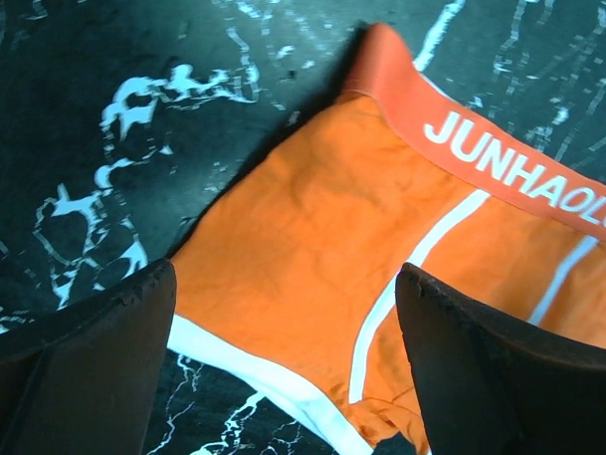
Report fingertip-to-orange underwear range. Answer in centimeters. A rough figure will do. Leave out the unit.
Answer: 9
How far are you from the waistband? Measure from the fingertips. Answer in centimeters. A rough figure will do. Leave out the unit.
Answer: 11
